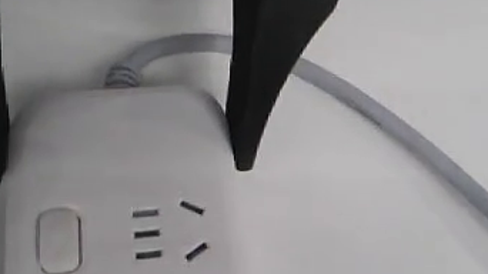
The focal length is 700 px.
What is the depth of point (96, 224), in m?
0.214
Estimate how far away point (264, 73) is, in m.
0.209
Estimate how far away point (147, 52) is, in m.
0.269
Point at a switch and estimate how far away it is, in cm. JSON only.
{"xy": [57, 224], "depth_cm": 21.3}
